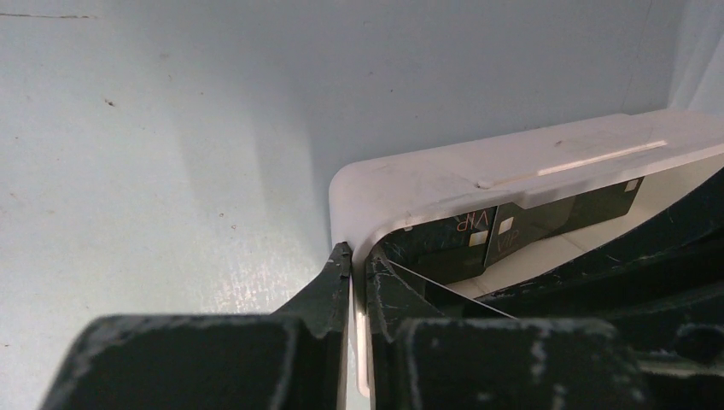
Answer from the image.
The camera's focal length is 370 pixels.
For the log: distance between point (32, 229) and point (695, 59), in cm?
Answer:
36.6 centimeters.
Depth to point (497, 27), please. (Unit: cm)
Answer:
16.7 centimeters.
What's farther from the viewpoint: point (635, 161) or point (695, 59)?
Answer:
Point (695, 59).
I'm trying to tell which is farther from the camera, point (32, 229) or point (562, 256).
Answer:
Point (562, 256).
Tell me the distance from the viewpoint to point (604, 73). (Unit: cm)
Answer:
20.9 centimeters.
